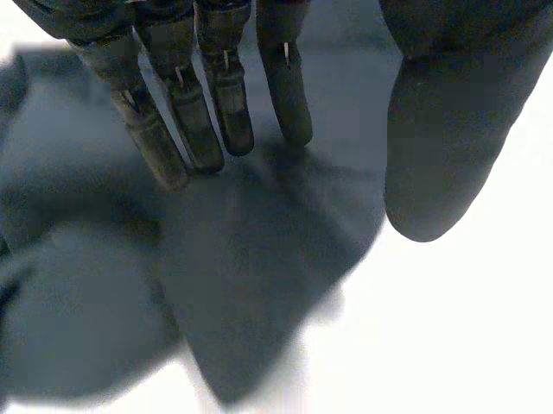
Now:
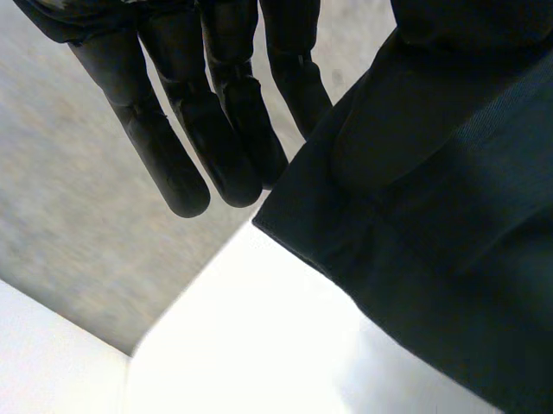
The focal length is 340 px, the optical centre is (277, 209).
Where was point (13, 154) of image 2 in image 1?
out of view
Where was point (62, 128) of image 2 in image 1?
out of view
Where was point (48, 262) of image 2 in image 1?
out of view
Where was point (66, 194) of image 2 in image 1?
out of view
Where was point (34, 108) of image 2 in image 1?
out of view
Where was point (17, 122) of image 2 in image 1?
out of view
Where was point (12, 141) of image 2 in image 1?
out of view
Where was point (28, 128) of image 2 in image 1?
out of view
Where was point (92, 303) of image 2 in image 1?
out of view
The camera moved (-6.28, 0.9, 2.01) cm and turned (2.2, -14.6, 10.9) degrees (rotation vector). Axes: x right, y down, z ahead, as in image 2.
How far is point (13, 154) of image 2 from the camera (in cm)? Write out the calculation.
In image 1: out of view, so can't triangulate
Estimated depth ≈ 62.3 cm
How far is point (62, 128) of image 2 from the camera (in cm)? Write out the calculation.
In image 1: out of view, so can't triangulate
Estimated depth ≈ 63.8 cm
